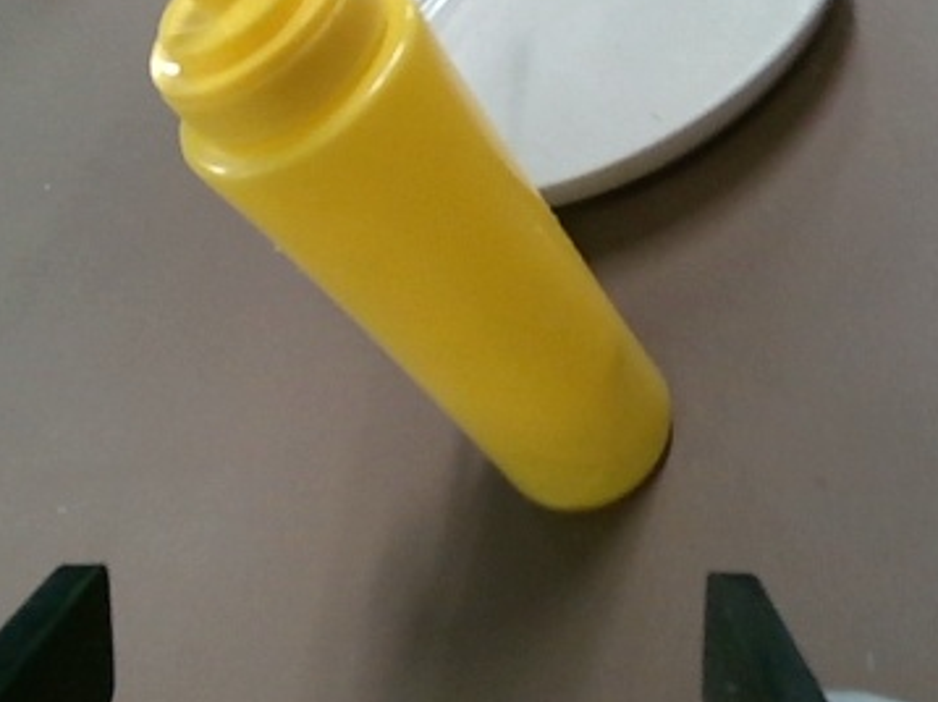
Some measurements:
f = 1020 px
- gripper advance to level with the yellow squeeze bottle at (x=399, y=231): 0.3 inches
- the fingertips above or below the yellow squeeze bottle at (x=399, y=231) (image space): below
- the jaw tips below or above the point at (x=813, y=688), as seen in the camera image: above
